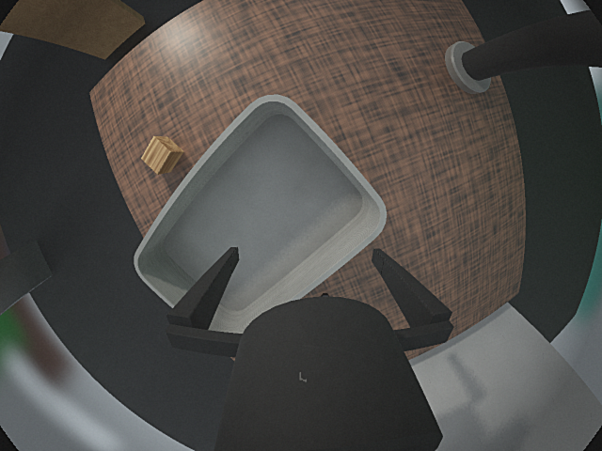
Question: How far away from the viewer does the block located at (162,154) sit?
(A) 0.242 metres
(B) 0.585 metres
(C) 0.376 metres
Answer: (A)

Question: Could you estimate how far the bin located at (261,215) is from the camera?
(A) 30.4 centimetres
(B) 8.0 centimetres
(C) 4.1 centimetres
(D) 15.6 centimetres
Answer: (A)

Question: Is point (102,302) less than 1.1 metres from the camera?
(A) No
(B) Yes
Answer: (A)

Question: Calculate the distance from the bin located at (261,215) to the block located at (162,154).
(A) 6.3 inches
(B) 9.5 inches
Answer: (A)

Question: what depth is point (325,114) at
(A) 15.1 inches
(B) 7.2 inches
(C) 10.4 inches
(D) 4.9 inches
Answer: (C)

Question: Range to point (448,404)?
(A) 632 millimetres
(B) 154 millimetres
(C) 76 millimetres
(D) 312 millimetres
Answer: (D)

